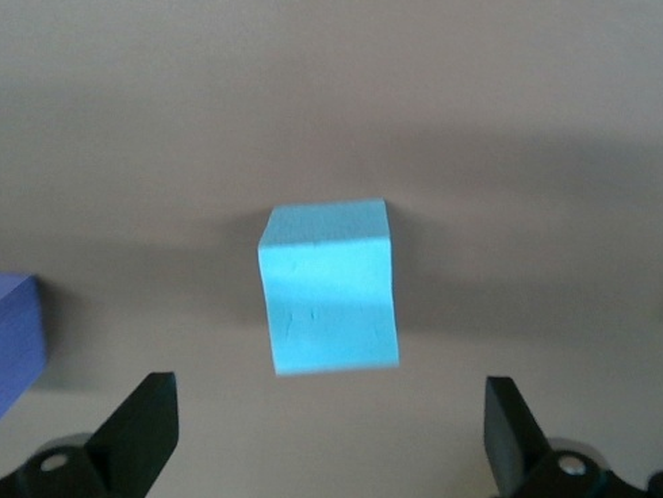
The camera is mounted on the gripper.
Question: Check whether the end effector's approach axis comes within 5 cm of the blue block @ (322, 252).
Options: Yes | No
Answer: Yes

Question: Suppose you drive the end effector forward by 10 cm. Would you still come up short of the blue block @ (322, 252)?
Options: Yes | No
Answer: No

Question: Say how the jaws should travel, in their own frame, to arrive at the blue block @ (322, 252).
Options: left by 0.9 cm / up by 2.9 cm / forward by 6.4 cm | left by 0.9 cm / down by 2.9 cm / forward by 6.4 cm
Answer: left by 0.9 cm / up by 2.9 cm / forward by 6.4 cm

